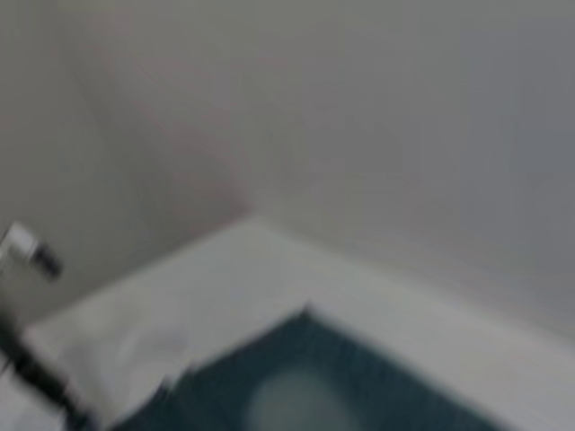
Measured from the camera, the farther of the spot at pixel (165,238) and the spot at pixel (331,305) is the spot at pixel (165,238).
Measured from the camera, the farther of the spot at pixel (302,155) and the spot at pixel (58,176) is the spot at pixel (58,176).
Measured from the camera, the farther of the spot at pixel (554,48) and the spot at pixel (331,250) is the spot at pixel (331,250).
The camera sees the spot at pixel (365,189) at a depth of 68 cm.
